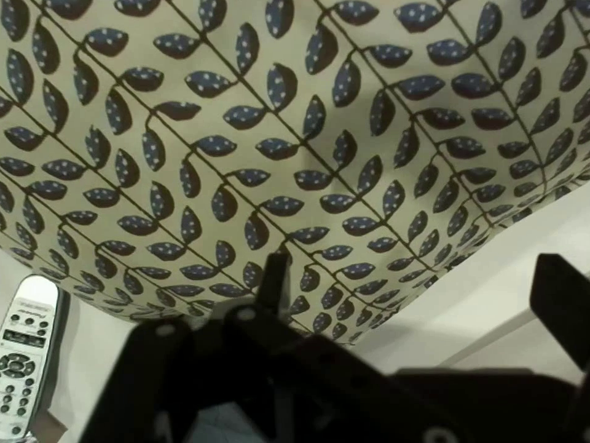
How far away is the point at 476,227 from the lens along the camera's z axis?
26.2cm

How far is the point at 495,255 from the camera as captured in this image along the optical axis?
387 mm

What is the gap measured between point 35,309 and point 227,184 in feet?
0.985

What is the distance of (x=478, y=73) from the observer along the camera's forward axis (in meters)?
0.201

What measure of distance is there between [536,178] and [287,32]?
15.7 cm

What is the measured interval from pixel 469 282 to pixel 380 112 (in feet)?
0.808

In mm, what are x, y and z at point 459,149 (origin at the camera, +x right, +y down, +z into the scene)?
(83, -36, 222)

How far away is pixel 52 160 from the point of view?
0.228 meters

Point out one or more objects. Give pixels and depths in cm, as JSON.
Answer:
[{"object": "remote control", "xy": [19, 363], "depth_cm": 42.8}]

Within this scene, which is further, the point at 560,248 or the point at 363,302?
the point at 560,248

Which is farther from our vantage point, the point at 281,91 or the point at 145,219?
the point at 145,219

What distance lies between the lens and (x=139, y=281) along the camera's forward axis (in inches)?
10.44

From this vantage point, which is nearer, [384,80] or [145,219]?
[384,80]

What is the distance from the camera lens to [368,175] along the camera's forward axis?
8.72 inches

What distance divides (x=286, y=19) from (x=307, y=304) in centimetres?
15.6

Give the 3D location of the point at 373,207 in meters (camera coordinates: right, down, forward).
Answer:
(0.041, -0.007, 0.232)

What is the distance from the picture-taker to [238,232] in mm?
236

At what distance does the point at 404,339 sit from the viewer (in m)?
0.420
